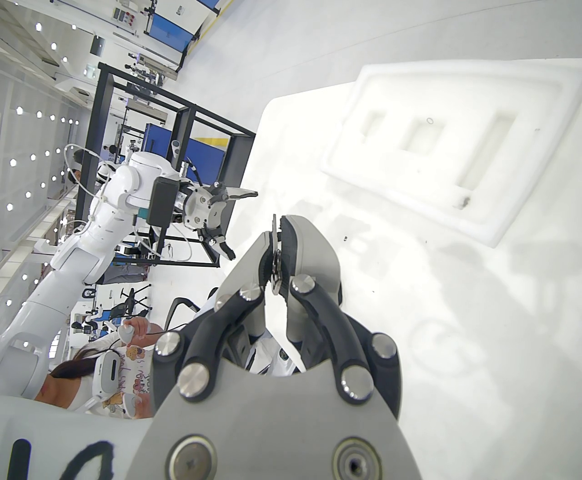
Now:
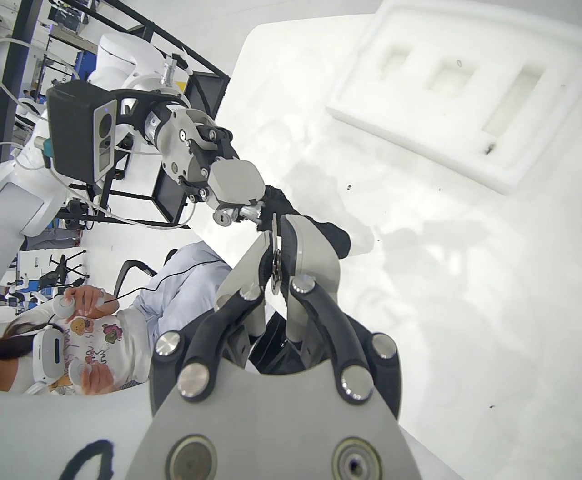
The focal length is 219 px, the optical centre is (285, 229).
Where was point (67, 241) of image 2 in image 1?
[136, 276]
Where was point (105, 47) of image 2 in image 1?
[142, 154]
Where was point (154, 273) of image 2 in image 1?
[198, 309]
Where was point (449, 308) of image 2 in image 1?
[443, 367]
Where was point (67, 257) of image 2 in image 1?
[135, 290]
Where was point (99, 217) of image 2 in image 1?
[155, 261]
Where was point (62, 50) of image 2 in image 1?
[136, 118]
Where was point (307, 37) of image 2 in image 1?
[308, 107]
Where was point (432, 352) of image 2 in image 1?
[429, 414]
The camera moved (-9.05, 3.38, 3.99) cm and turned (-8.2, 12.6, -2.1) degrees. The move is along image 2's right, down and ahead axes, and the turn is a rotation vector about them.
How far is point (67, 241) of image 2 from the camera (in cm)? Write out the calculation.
Same point in image 1: (136, 276)
Lens distortion: too large to triangulate
Estimated depth ≈ 286.9 cm
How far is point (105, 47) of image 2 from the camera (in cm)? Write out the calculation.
Same point in image 1: (142, 154)
Lens distortion: too large to triangulate
Estimated depth ≈ 23.3 cm
